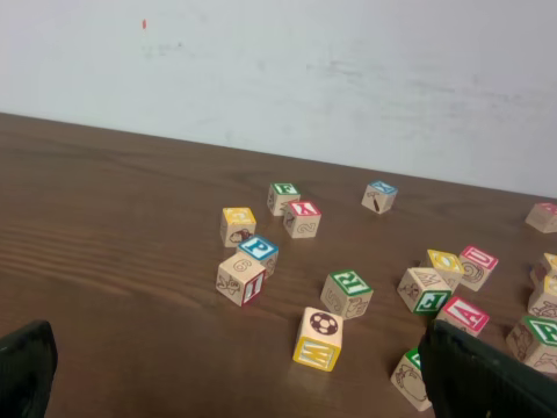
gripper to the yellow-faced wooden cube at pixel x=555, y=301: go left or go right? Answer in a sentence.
With the gripper as reference, the yellow-faced wooden cube at pixel x=555, y=301 sits to the right.

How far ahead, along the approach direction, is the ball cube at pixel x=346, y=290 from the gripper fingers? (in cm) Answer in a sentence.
To be level with the ball cube at pixel x=346, y=290, the gripper must still advance 18.3cm.

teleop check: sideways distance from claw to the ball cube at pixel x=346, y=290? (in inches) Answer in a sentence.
The lateral shift required before the jaws line up with the ball cube at pixel x=346, y=290 is 3.7in to the right.

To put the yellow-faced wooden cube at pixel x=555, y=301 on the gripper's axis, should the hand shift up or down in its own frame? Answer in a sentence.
To aim directly at the yellow-faced wooden cube at pixel x=555, y=301, the end effector must shift, in its own frame, down.

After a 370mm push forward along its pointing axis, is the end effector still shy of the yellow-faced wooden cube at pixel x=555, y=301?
No.

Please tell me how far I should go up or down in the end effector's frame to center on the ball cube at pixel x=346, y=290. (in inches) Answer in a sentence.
In the end effector's frame, the vertical correction needed to align with the ball cube at pixel x=346, y=290 is 5.0in down.

